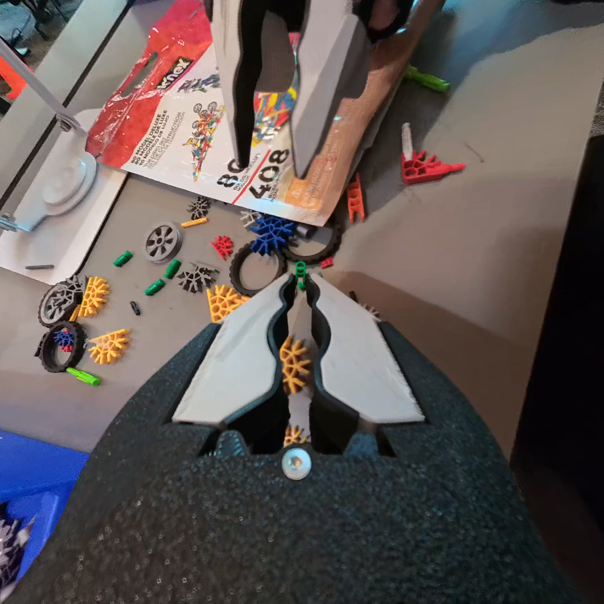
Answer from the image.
Seen from the camera, the white board at pixel [81, 225] lies at a depth of 26.8cm.
The Euclidean distance from the white rod at pixel [407, 142] to the grey wheel at pixel [162, 242] measures 20.9cm.
The distance between the camera and the spot at pixel [411, 64] comes out to 20.1cm.
The depth of the spot at pixel [522, 491] is 12.0cm.
Checking the grey wheel at pixel [162, 242] against the white rod at pixel [407, 142], the farther from the camera turns out to be the grey wheel.
Measured from the camera, the spot at pixel [425, 189] is 16.9cm away.
Of the spot at pixel [290, 192] and the spot at pixel [224, 411], the one farther from the camera is the spot at pixel [290, 192].
The spot at pixel [127, 319] sits 21.7cm from the camera.
